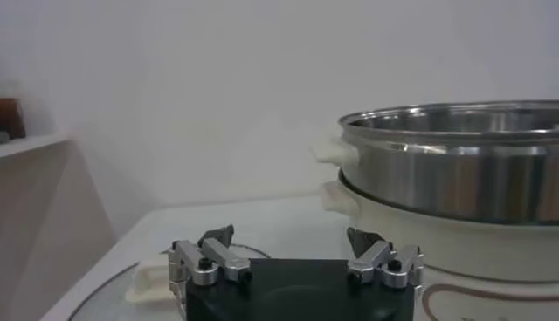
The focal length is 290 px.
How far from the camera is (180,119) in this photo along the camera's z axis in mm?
664

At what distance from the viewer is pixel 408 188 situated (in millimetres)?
278

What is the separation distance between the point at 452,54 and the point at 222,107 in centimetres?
52.3

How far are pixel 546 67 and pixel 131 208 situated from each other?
40.41 inches

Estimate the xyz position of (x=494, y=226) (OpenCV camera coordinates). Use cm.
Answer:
(19.0, 5.7, 25.2)

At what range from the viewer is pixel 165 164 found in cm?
69.7

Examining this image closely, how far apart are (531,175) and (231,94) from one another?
54.7 cm

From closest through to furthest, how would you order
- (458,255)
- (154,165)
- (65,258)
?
(458,255) → (154,165) → (65,258)

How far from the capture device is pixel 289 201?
69.1 cm

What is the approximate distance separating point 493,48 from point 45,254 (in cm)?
120.7

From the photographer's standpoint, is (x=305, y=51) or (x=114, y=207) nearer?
(x=305, y=51)

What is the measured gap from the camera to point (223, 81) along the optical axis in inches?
25.20

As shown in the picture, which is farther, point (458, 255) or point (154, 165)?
point (154, 165)

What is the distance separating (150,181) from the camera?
0.71 m

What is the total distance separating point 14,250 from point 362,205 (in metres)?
0.93

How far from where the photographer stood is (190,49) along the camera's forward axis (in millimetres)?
621

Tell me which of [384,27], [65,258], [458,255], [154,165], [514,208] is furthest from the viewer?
[65,258]

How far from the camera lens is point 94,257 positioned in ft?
2.52

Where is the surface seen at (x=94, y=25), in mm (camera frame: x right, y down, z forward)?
(-397, -290, 607)

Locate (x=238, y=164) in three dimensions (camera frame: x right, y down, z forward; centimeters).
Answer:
(-10.4, 0.7, 69.6)

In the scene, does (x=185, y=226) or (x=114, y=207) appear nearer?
(x=185, y=226)

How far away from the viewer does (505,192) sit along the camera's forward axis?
24.5 cm

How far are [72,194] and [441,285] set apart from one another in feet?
2.67
